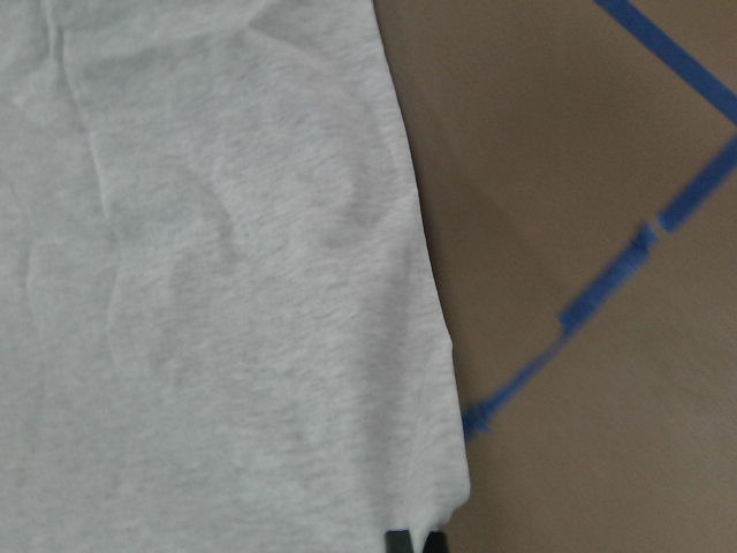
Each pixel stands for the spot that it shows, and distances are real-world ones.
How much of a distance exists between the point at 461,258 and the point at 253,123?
11.3 centimetres

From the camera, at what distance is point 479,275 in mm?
235

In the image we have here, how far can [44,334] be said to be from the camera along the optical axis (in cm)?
24.8

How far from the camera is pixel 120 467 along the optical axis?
9.54 inches

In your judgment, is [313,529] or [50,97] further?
[50,97]

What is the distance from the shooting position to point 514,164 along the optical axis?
237 millimetres

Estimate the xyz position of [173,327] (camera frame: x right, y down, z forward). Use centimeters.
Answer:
(-9.0, 2.4, 24.4)

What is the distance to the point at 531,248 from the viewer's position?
234mm

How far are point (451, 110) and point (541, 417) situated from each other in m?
0.141

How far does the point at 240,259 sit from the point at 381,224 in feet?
0.220

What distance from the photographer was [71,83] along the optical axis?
0.830ft

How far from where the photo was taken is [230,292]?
0.799 ft

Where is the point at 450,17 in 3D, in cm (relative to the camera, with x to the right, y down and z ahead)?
(3.7, -11.7, 24.2)

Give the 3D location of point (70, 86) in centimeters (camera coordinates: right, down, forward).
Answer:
(-14.3, -9.0, 25.3)

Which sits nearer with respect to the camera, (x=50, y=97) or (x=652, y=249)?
(x=652, y=249)

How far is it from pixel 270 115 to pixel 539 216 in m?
0.130

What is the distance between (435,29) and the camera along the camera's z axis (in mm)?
242

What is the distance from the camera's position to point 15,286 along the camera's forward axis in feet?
0.818

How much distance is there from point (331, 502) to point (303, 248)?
0.111 m

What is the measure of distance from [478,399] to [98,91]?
227mm
